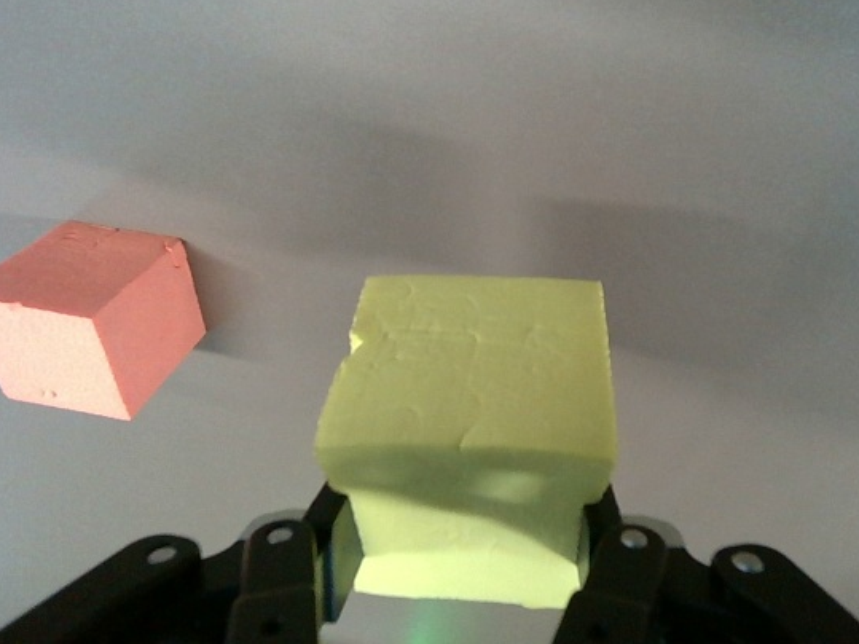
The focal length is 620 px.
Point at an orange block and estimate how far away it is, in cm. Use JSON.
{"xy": [98, 305], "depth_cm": 24.4}
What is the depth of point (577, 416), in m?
0.13
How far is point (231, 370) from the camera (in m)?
0.33
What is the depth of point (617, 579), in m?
0.10
